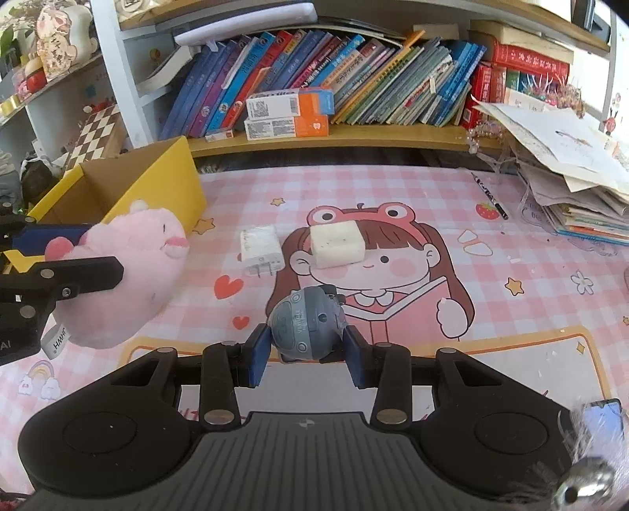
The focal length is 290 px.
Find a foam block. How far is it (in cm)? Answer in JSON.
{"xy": [336, 244], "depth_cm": 30.1}
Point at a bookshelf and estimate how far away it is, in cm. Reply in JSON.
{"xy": [354, 135], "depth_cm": 47.1}
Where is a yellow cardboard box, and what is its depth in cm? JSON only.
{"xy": [165, 177], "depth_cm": 31.6}
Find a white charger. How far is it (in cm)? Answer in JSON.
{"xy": [261, 249], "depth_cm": 30.8}
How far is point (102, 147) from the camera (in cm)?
44.3
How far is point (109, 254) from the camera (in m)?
0.14
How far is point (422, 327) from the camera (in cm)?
25.4
